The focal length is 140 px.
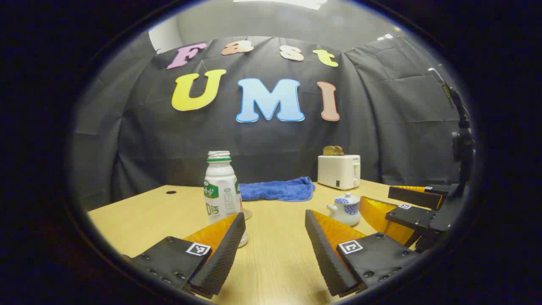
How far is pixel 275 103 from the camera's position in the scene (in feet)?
2.25

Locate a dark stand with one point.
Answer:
[461,144]

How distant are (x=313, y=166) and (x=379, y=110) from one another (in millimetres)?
671

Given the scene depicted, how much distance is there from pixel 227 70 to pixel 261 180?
0.80m

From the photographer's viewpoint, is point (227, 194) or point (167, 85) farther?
point (167, 85)

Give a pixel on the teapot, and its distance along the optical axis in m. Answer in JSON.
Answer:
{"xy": [345, 209], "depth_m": 0.242}

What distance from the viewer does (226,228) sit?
9.6 cm

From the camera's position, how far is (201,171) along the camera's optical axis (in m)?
0.68

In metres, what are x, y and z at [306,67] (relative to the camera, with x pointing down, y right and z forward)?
(-0.664, 0.232, 0.701)

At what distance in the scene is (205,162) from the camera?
0.68 metres

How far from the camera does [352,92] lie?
2.366ft

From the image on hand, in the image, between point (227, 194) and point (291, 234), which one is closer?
point (227, 194)

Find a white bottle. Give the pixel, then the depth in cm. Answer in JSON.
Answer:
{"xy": [219, 186], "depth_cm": 18.8}

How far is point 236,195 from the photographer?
0.665 feet

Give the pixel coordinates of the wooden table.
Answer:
(275, 258)

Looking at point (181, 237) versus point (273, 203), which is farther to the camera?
point (273, 203)

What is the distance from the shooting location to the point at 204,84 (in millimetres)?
660

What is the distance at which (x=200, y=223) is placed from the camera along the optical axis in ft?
0.94

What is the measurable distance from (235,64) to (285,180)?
2.865 feet

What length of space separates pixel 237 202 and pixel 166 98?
95.3cm

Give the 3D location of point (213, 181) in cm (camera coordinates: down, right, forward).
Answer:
(4.5, -8.7, 18.7)
